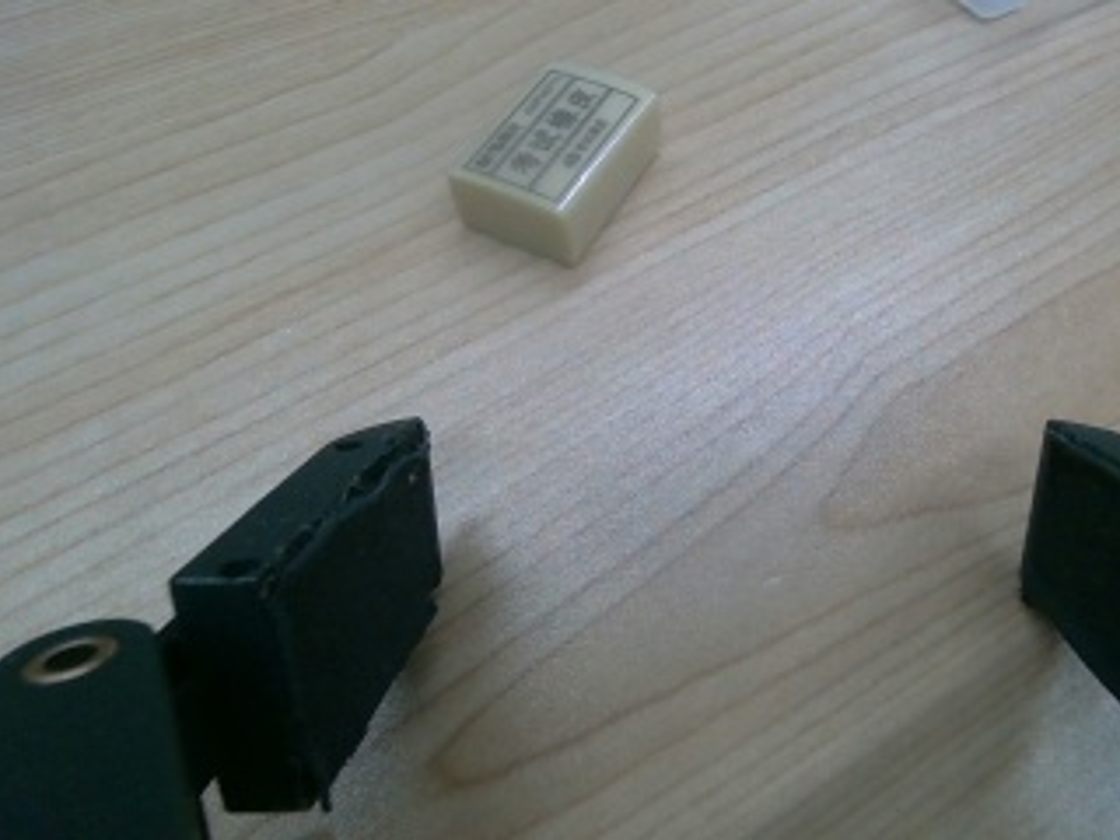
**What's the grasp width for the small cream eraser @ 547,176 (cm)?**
Maybe 2.3 centimeters.

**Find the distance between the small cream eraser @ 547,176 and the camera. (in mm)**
The small cream eraser @ 547,176 sits about 119 millimeters away.

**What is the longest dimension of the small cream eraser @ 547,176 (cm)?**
I'd put the small cream eraser @ 547,176 at 3.4 centimeters.

